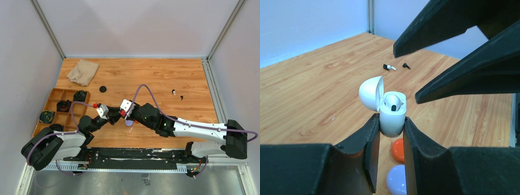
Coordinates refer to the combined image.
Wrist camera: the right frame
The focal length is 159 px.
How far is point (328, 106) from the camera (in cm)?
38.7
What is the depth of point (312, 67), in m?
0.529
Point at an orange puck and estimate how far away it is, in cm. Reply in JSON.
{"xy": [399, 150], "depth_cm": 28.4}
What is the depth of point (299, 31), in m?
0.592
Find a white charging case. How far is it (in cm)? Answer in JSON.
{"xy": [392, 116], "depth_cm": 11.5}
